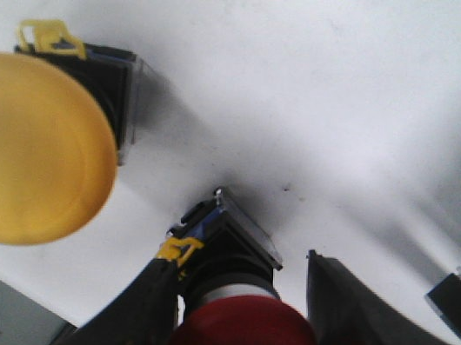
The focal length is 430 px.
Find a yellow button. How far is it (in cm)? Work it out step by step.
Position in the image: (40, 149)
Opposite edges: (39, 59), (39, 242)
Size in pixels = 242 - 59 = 183 px
Actual size ≈ 3.6 cm
Distance = focal length · actual size / size in pixels = 430 · 3.6 / 183 = 8.5 cm
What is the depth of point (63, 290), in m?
0.18
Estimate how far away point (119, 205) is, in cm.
16.7
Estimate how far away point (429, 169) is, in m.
0.17
